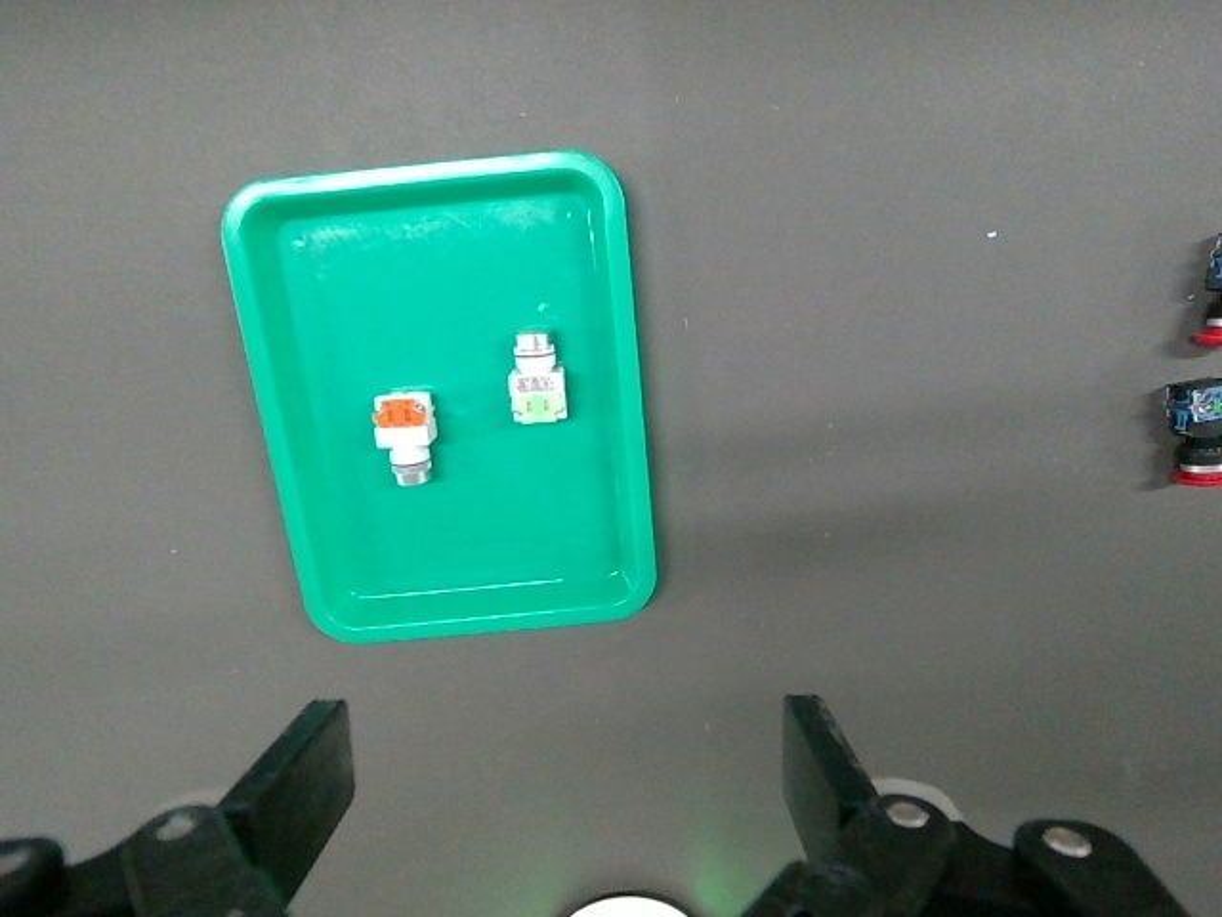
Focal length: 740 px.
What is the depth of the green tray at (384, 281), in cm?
52.1
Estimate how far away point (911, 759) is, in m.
0.630
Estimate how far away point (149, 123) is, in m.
0.483
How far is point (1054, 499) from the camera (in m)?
0.568
